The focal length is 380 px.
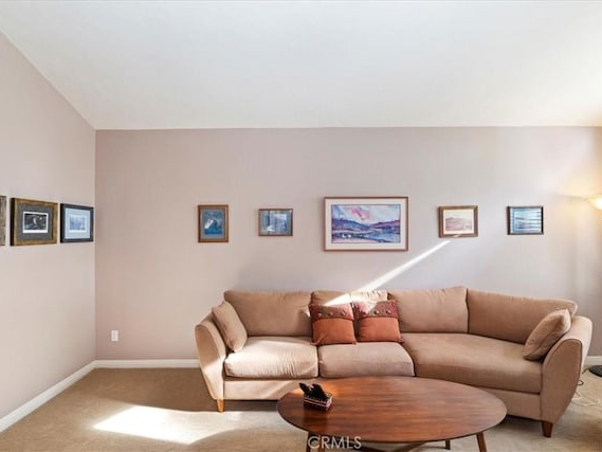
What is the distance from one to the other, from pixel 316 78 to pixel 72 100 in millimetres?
2397

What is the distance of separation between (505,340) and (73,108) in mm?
4725

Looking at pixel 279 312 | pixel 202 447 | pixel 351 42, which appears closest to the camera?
pixel 202 447

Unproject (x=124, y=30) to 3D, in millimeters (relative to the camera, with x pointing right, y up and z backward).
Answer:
(-1346, 1489, -2839)

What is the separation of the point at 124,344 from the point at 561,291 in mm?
4822

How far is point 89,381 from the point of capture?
12.1 ft

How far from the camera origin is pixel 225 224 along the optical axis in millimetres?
4112

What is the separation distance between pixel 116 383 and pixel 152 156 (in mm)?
2368

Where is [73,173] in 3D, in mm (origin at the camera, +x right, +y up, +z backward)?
(-2298, 534, -3754)

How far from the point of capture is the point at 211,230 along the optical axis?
13.5 ft

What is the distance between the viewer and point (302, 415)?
83.8 inches

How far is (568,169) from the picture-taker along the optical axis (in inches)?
165

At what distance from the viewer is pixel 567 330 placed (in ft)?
9.45

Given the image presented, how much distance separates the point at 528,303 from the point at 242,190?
3.00m

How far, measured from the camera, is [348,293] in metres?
3.83

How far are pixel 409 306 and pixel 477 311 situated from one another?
0.64 metres

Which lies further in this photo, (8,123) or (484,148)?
(484,148)

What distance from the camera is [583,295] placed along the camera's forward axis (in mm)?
4165

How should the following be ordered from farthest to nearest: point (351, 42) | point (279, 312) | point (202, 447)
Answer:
point (279, 312), point (351, 42), point (202, 447)

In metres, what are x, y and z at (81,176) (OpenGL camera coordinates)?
(-2.30, 0.52, -3.90)

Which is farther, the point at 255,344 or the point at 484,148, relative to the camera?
the point at 484,148

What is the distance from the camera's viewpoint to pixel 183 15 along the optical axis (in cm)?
270
